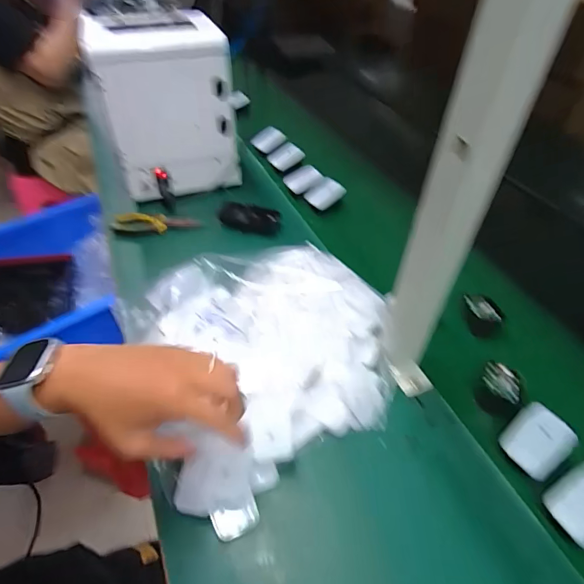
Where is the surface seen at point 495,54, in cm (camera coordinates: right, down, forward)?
(14.0, -16.3, 27.1)

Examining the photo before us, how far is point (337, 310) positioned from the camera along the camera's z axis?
1.642ft

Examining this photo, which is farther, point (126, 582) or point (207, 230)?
point (207, 230)

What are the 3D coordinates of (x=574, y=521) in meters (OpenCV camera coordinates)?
(0.271, 0.220, 0.377)

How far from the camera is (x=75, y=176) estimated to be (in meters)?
1.332

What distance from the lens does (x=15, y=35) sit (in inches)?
48.06

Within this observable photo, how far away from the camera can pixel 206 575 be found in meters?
0.365

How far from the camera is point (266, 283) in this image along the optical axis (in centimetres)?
53.0

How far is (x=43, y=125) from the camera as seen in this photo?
4.071 feet

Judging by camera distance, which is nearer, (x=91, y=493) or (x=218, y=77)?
(x=218, y=77)

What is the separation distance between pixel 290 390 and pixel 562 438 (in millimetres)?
294

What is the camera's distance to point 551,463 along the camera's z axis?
16.33 inches

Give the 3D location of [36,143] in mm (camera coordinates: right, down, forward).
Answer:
(-822, -478, 1265)

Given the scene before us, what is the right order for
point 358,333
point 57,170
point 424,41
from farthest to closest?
point 424,41 → point 57,170 → point 358,333

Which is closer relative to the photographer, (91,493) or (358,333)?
(358,333)

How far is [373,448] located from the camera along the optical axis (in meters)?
0.431

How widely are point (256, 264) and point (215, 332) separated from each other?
0.131m

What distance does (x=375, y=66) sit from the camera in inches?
57.05

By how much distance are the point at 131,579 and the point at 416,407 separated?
383 mm

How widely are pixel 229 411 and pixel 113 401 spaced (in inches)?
3.66

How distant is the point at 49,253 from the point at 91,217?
5.02 inches

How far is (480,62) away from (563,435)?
0.381 metres

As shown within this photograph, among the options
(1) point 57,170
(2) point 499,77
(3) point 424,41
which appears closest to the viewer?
(2) point 499,77
